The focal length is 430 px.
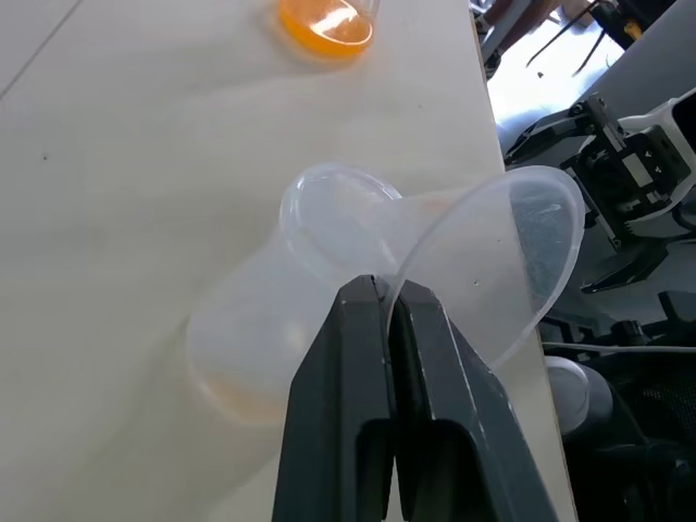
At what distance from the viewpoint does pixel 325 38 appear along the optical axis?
0.373 m

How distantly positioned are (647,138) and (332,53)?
0.857ft

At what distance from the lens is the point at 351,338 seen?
68 mm

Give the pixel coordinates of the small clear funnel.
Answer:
(489, 261)

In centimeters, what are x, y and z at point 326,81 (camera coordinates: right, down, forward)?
(-1.7, -15.4, 36.2)

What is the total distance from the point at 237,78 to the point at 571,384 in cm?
42.8

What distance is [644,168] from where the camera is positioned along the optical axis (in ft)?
0.779

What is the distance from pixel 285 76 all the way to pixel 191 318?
222mm

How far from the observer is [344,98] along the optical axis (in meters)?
0.360

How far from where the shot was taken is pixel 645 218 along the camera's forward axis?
0.824 feet

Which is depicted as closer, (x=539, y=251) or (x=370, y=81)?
(x=539, y=251)

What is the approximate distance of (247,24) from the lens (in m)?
0.361

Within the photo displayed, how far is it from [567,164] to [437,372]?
245 millimetres

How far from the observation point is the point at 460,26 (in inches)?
19.41

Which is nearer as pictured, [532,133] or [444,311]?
[444,311]

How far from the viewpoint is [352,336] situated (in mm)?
69

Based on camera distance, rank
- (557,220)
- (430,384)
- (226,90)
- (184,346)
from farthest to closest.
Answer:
(226,90), (184,346), (557,220), (430,384)

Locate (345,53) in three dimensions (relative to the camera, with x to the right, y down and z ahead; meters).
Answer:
(-0.002, -0.190, 0.388)
